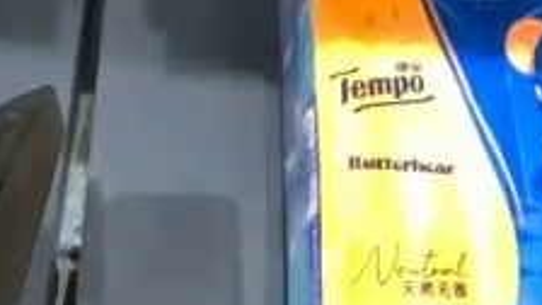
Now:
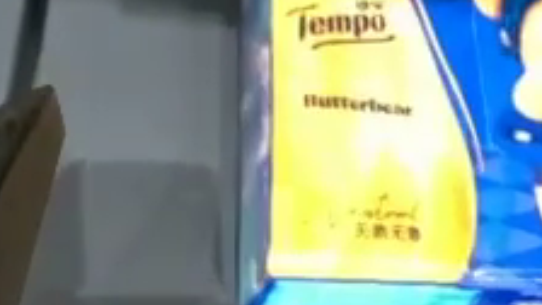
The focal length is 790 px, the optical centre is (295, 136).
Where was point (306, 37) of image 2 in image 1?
[348, 100]
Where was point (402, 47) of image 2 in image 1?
[441, 106]
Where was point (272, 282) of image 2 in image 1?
out of view
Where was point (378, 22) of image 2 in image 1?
[417, 83]
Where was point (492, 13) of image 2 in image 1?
[526, 69]
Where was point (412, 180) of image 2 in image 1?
[456, 237]
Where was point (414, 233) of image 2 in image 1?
[460, 289]
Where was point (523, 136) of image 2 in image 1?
out of view
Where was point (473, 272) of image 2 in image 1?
out of view
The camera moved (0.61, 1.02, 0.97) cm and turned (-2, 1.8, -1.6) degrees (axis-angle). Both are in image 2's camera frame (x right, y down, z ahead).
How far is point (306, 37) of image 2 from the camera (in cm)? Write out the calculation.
Same point in image 1: (348, 100)
Lens distortion: small
With the camera's turn undone = (348, 100) rotated by (2, -1.8, 1.6) degrees = (325, 74)
Parallax in y = 74 - 37 = 37 px
Pixels from centre = 74 - 136 = -62 px
Depth = (focal length · move down - pixels from centre · move ahead) / parallax = (790 · 1.02 - (-62) · 0.97) / 37 = (805.8 - (-60.14)) / 37 = 865.94 / 37 = 23.4 cm
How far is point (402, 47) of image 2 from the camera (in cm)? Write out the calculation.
Same point in image 1: (441, 106)
Lens distortion: small
With the camera's turn undone = (441, 106) rotated by (2, -1.8, 1.6) degrees = (417, 82)
Parallax in y = 82 - 47 = 35 px
Pixels from centre = 82 - 136 = -54 px
Depth = (focal length · move down - pixels from centre · move ahead) / parallax = (790 · 1.02 - (-54) · 0.97) / 35 = (805.8 - (-52.38)) / 35 = 858.18 / 35 = 24.5 cm
